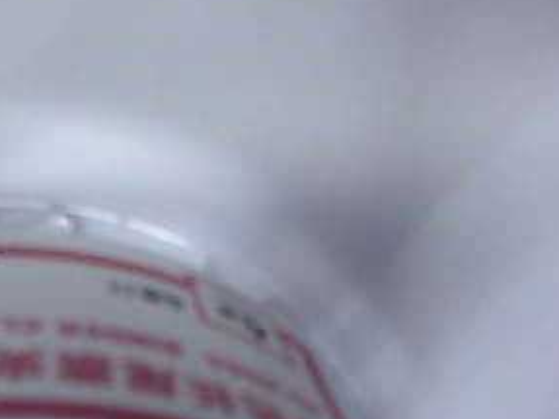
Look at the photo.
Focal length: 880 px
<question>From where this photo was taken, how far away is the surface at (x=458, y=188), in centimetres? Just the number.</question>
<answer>10.5</answer>
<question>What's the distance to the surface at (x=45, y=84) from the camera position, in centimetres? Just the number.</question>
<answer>8.8</answer>
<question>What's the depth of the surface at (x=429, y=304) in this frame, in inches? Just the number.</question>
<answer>4.3</answer>
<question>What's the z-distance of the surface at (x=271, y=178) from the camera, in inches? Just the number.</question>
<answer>3.9</answer>
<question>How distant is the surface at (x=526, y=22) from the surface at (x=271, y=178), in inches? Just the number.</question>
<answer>1.3</answer>
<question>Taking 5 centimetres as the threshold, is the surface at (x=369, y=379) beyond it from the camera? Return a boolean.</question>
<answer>true</answer>
